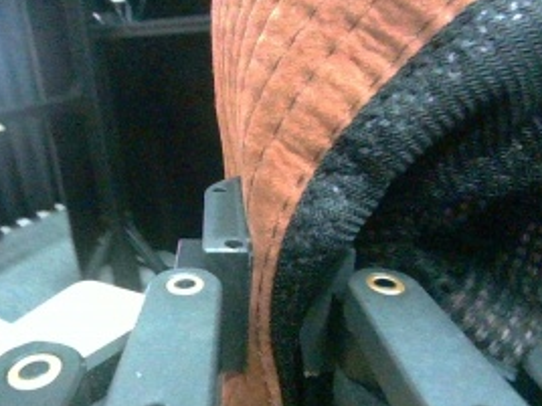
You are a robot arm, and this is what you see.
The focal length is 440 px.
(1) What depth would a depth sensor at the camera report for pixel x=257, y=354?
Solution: approx. 8.5 cm
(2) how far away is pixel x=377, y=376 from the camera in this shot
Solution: approx. 6.4 cm
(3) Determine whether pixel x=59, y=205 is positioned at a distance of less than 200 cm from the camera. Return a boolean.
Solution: false
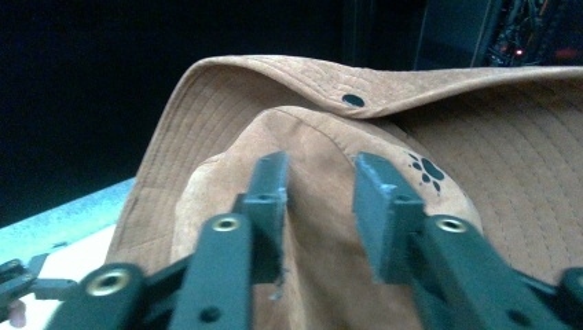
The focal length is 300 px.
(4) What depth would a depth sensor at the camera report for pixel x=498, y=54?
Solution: approx. 130.4 cm
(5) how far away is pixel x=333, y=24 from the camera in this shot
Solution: approx. 123.3 cm
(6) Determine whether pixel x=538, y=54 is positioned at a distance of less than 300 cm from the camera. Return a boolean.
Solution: true
